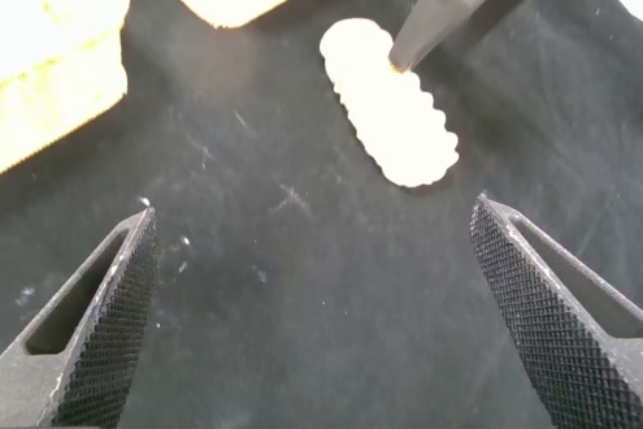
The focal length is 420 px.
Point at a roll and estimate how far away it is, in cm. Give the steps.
Position in the image: (390, 105)
Opposite edges: (333, 25), (436, 180)
Size in the image = √((436 - 333)² + (180 - 25)²) = 186 px
True size ≈ 14.9 cm
Distance = focal length · true size / size in the image = 420 · 14.9 / 186 = 33.6 cm
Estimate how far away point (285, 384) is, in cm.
23.1
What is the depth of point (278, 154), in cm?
29.9
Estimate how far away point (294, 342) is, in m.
0.24
